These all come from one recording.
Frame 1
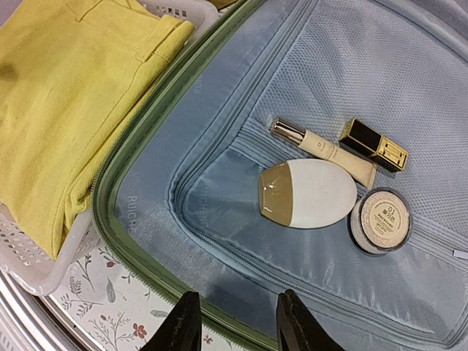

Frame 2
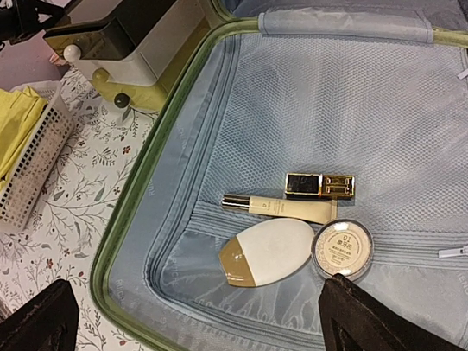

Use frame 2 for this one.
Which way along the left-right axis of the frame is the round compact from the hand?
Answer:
Right.
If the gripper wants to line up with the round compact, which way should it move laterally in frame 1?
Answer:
Right.
